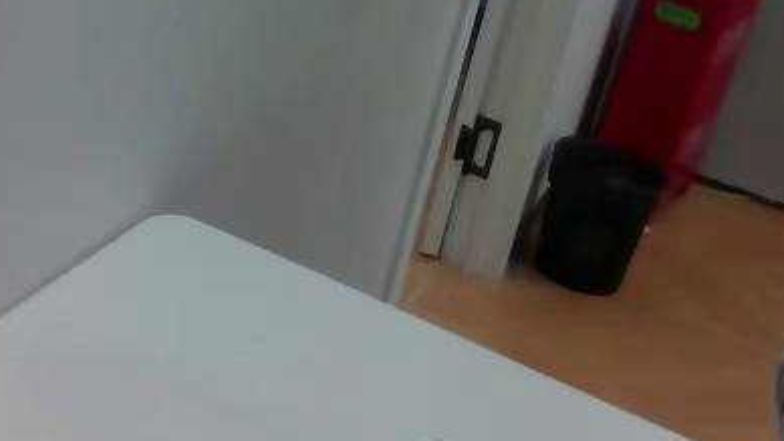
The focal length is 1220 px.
The actual length of the dark bucket is close to 29 centimetres.
Measured in 3D, the distance from the dark bucket at (x=597, y=212) to the red bin at (x=682, y=65) is 50 centimetres.
